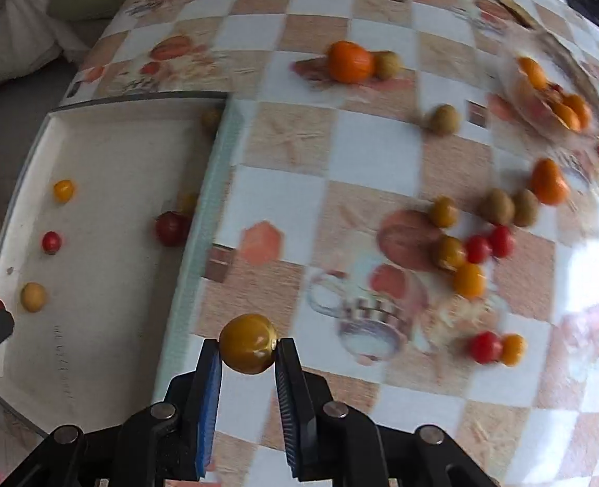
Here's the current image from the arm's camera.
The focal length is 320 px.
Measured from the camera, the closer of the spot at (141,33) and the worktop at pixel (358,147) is the worktop at pixel (358,147).
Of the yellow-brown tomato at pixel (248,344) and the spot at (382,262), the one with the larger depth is the spot at (382,262).
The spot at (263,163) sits 232 millimetres from the camera.
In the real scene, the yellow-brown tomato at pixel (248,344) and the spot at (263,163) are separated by 156 millimetres, point to point.
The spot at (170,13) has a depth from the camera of 298 millimetres.
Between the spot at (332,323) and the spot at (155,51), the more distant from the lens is the spot at (155,51).
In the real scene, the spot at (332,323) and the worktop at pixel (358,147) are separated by 127 millimetres, point to point.
